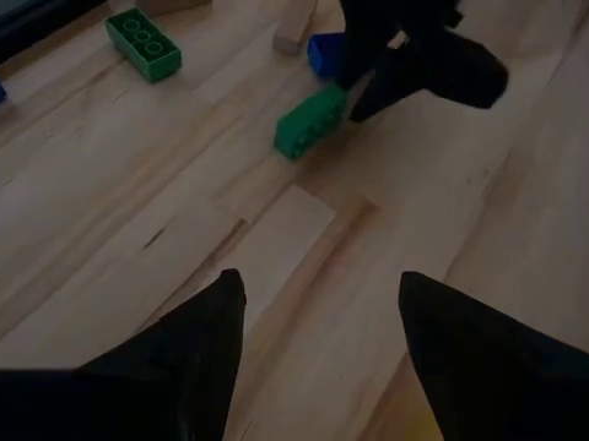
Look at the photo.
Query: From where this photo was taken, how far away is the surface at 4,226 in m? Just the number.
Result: 0.263
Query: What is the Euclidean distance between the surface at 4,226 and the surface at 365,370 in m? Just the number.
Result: 0.260
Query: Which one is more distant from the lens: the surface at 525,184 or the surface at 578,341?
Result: surface at 525,184
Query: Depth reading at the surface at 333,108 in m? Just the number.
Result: 0.321
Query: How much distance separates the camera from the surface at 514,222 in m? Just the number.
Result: 0.329
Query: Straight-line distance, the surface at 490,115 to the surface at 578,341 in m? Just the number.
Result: 0.210
